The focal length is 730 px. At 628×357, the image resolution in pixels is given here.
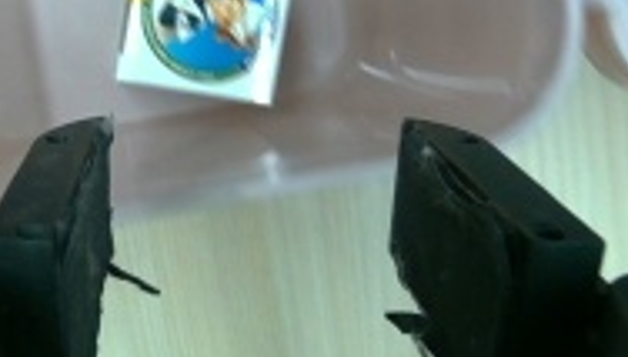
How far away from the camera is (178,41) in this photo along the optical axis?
0.635 ft

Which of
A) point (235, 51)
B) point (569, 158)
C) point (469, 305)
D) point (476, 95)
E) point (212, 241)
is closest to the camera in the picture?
point (469, 305)

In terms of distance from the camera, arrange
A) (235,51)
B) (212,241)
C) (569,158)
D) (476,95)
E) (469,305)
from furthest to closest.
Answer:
(569,158), (212,241), (235,51), (476,95), (469,305)

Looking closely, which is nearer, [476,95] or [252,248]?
[476,95]

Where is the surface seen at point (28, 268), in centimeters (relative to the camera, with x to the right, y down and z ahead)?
(-2.8, 0.9, 6.9)

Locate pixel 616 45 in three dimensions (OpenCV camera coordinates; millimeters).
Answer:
(63, -29, 166)

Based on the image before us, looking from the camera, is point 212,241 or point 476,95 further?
point 212,241

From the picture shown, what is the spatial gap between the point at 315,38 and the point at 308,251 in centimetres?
8.1

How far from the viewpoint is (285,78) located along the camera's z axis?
0.265m

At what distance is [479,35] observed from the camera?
184 mm

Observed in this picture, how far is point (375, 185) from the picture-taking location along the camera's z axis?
28.5 cm

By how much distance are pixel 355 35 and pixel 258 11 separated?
0.072m

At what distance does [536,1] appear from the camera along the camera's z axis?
6.36 inches

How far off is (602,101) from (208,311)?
0.568ft

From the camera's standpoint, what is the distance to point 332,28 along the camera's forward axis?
0.267 meters

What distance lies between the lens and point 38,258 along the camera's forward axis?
69 millimetres

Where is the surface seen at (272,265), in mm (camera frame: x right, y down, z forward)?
(-17, 33, 280)

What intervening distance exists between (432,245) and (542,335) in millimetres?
19

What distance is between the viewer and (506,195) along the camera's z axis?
3.32 inches

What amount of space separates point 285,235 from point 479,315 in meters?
0.199

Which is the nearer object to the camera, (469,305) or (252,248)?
(469,305)

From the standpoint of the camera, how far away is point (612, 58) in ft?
0.558

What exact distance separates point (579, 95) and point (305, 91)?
4.31 inches
